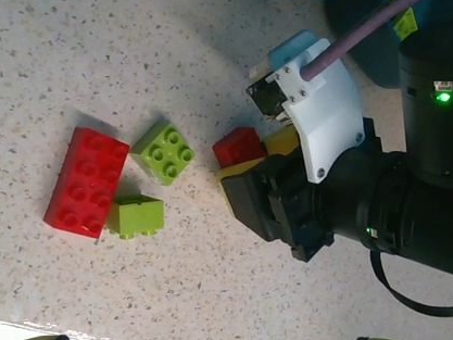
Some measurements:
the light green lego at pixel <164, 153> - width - 3.5 cm.
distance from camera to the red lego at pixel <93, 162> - 25.7 cm.
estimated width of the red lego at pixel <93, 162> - 3.5 cm.
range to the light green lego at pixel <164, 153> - 28.3 cm.
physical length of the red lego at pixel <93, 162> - 6.2 cm.
